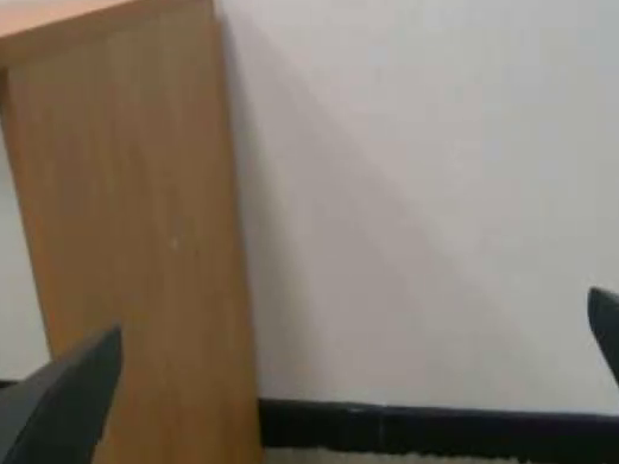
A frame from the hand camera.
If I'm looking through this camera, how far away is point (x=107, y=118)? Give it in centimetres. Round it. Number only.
41
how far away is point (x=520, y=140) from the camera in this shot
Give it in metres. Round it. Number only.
0.60
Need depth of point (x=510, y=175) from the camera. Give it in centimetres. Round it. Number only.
61
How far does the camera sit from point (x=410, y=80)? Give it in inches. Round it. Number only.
24
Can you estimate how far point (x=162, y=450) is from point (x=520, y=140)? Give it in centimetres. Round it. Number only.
42
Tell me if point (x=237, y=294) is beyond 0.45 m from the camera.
yes
